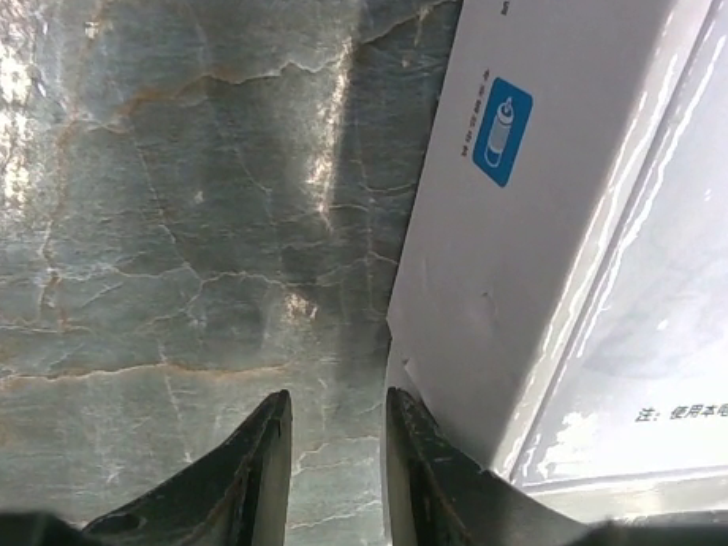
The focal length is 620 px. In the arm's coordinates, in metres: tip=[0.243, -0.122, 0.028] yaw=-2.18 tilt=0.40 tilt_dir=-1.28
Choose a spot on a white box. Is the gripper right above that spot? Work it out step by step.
White box: pixel (605, 333)
Where the gripper would land: (317, 356)
Error right in the image ≈ 0.035 m
Error up in the image ≈ 0.041 m
Image right, in the arm's axes = (cos(yaw), sin(yaw)) = (cos(-2.18), sin(-2.18)) = (-0.572, -0.820)
Image up, in the arm's axes = (-sin(yaw), cos(yaw)) = (0.820, -0.572)
Move = error right · image right + error up · image up = 0.035 · (-0.572, -0.820) + 0.041 · (0.820, -0.572) = (0.014, -0.052) m
Target = tip + move = (0.243, -0.122) + (0.014, -0.052) = (0.257, -0.174) m
Distance to move = √(0.014² + (-0.052)²) = 0.054 m
Lined up (within 0.02 m)? 0.054 ≥ 0.02, so no
